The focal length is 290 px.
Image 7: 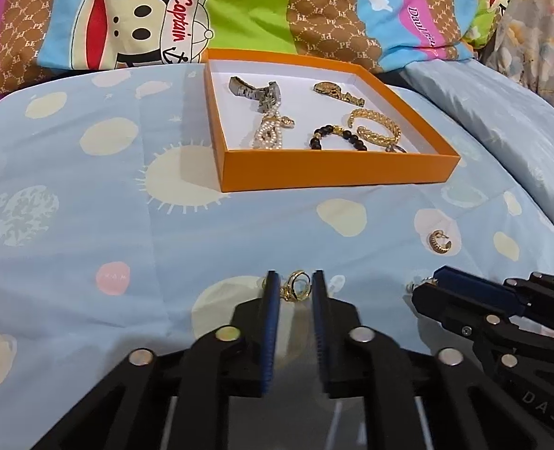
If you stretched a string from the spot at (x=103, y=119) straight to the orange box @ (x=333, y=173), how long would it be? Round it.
The Euclidean distance from the spot at (x=103, y=119) to the orange box @ (x=333, y=173) measures 8 inches.
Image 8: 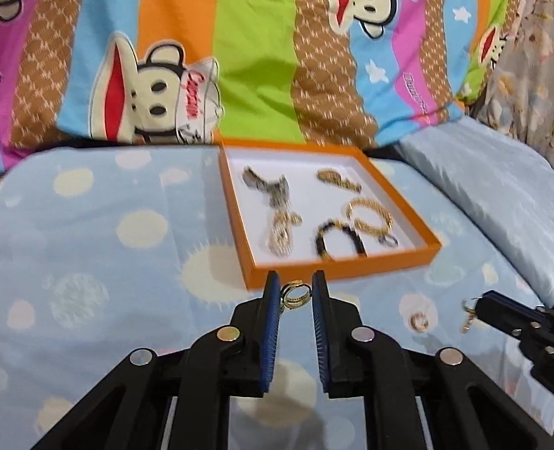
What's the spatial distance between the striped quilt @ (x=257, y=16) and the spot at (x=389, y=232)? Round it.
The segment joining the striped quilt @ (x=257, y=16) and the spot at (x=389, y=232) has a length of 16 inches.
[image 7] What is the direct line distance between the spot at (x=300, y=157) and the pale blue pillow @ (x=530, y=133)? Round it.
A string stretched from the spot at (x=300, y=157) to the pale blue pillow @ (x=530, y=133) would measure 20 inches.
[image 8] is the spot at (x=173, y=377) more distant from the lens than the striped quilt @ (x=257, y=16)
no
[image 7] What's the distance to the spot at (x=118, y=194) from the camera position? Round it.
The camera depth at the spot at (x=118, y=194) is 6 inches.
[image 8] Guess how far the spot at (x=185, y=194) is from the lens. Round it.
Along the camera's viewing axis, the spot at (x=185, y=194) is 11 inches out.
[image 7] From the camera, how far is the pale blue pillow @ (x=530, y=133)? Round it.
The pale blue pillow @ (x=530, y=133) lies at roughly 14 inches from the camera.
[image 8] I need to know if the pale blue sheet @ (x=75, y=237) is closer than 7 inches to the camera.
no
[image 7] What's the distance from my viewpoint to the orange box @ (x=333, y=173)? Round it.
The camera is separated from the orange box @ (x=333, y=173) by 7 inches.
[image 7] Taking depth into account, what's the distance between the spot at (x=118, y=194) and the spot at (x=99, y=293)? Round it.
The 3D distance between the spot at (x=118, y=194) and the spot at (x=99, y=293) comes to 3 inches.
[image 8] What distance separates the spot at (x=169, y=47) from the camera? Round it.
Along the camera's viewing axis, the spot at (x=169, y=47) is 14 inches out.
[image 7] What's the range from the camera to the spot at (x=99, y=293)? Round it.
The z-distance from the camera to the spot at (x=99, y=293) is 5 inches.
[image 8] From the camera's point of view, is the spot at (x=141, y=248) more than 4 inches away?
yes
